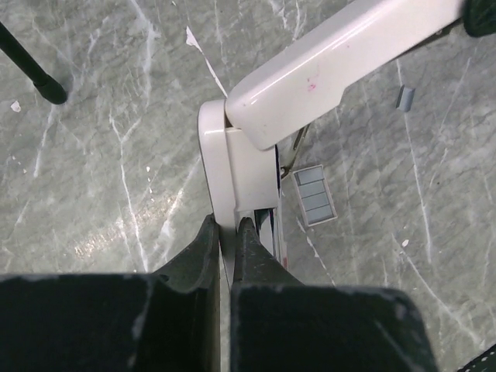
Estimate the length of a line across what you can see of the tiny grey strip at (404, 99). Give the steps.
Physical span ~ 2.6 cm
Edges: (401, 111), (408, 88)
Apparent span = sqrt((408 - 401)**2 + (111 - 88)**2) = 24 px
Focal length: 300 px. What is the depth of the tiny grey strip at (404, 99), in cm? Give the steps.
Distance = focal length * physical span / apparent span = 300 * 2.6 / 24 = 32.5 cm
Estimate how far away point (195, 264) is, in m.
0.087
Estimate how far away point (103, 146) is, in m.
0.285
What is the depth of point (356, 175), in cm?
30.4
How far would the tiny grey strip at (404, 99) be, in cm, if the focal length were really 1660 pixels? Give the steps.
Distance = focal length * physical span / apparent span = 1660 * 2.6 / 24 = 179.8 cm
